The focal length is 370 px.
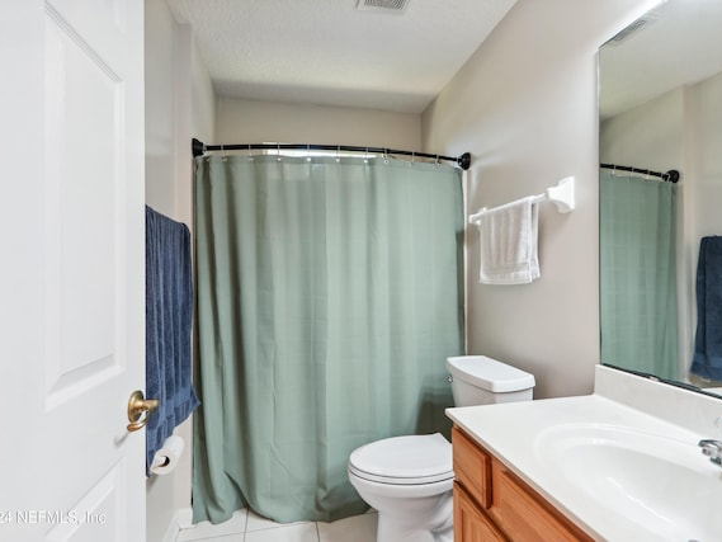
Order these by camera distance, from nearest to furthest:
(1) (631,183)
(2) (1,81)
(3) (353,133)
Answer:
(2) (1,81)
(1) (631,183)
(3) (353,133)

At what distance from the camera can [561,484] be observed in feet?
2.31

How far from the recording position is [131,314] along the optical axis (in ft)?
2.73

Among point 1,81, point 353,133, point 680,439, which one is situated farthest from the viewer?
point 353,133

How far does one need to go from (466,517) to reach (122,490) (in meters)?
0.86

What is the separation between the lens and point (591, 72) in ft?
4.09

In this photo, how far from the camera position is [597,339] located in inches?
48.5

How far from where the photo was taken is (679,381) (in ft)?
3.17

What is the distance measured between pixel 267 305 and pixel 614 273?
149 cm

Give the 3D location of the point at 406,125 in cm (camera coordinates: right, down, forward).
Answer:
(35, -109, 276)

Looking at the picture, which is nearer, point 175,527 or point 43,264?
point 43,264

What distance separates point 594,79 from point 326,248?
4.31 feet

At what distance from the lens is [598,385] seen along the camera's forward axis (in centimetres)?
120

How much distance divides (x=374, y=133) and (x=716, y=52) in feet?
6.63

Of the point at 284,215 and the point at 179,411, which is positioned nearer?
the point at 179,411

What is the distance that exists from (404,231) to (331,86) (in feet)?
3.64

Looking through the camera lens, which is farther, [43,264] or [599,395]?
[599,395]

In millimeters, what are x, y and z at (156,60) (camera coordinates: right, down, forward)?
(-818, -847, 1512)

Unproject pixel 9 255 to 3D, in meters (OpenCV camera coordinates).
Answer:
(-0.46, -0.02, 0.50)

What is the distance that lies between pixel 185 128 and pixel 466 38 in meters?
1.47

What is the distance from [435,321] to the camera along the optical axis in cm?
204

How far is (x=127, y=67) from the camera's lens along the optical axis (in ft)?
2.73

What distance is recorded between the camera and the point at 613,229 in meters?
1.17
